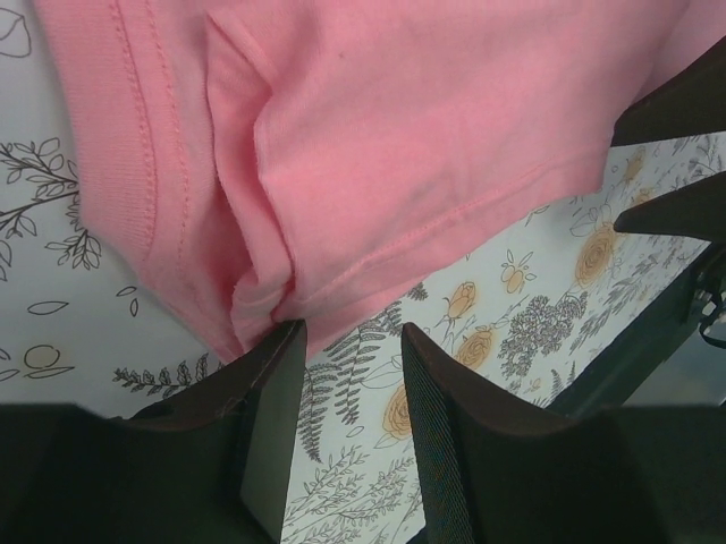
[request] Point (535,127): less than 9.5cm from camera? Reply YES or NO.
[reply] NO
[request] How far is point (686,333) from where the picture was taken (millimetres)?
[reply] 462
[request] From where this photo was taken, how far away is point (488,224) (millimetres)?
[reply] 172
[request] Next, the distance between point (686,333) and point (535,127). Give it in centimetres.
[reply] 42.8
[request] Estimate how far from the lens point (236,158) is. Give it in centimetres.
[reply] 10.8
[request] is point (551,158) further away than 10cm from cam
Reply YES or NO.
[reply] YES
